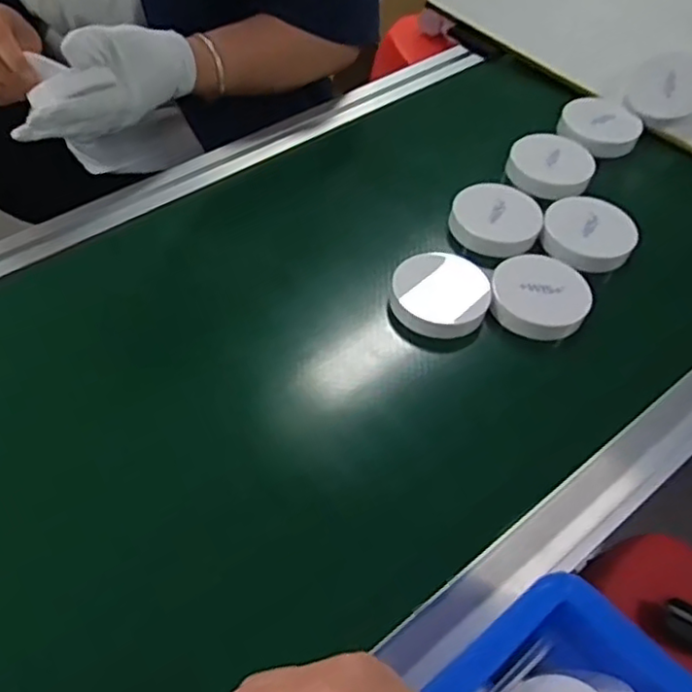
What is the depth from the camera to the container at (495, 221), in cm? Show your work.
Edges: (447, 220), (543, 220)
True size across the line of sight: about 8.5 cm
Size in the image = 543 - 447 = 96 px
Focal length: about 650 px
Distance = focal length * true size / size in the image = 650 * 8.5 / 96 = 57.6 cm
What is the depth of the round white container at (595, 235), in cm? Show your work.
Edges: (540, 236), (639, 236)
True size across the line of sight: about 8.6 cm
Size in the image = 639 - 540 = 99 px
Distance = focal length * true size / size in the image = 650 * 8.6 / 99 = 56.5 cm
